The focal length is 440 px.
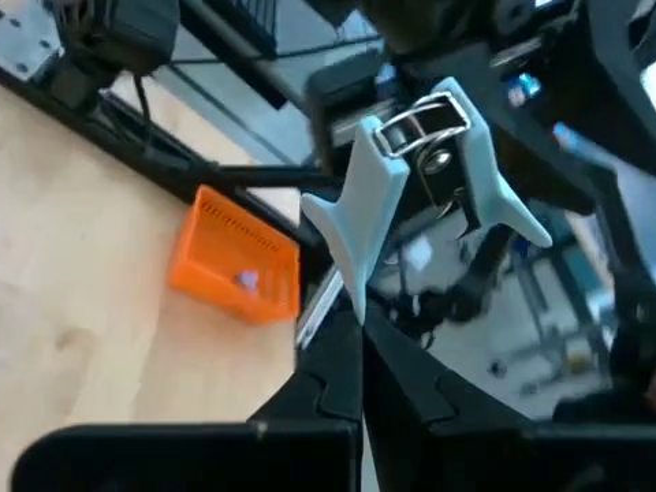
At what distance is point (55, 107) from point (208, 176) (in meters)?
0.175

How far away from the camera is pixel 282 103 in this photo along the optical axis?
85.9 centimetres

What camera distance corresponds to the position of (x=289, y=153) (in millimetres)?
2411

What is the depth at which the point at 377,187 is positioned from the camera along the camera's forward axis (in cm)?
9.5

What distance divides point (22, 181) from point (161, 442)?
18.01 inches

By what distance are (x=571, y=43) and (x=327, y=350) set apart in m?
0.186

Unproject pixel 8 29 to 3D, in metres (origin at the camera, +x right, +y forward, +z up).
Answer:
(-0.327, 0.441, 0.222)

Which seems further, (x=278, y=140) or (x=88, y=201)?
(x=278, y=140)

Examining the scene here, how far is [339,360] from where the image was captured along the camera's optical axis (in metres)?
0.078

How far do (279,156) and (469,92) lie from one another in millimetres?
2240

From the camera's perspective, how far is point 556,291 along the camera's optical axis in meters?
2.475

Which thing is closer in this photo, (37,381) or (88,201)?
(37,381)

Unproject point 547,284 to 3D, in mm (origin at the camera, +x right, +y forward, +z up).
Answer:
(1225, 2497, -218)

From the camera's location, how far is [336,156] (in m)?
0.201

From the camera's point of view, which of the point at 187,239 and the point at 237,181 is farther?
the point at 237,181

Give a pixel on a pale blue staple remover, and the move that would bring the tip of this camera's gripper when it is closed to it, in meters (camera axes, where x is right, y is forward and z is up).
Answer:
(372, 186), offset (0.003, -0.012, 0.033)

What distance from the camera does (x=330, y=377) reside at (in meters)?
0.071

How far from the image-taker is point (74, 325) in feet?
1.209
